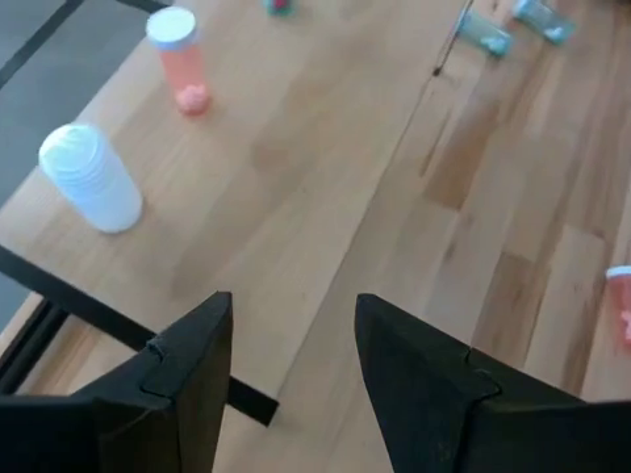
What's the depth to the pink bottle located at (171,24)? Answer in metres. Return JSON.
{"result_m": 0.22}
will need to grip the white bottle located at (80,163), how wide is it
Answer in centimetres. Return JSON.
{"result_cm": 3}
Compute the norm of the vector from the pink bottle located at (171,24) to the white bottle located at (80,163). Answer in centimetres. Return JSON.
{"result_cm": 9}
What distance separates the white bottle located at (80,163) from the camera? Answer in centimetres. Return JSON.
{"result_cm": 20}
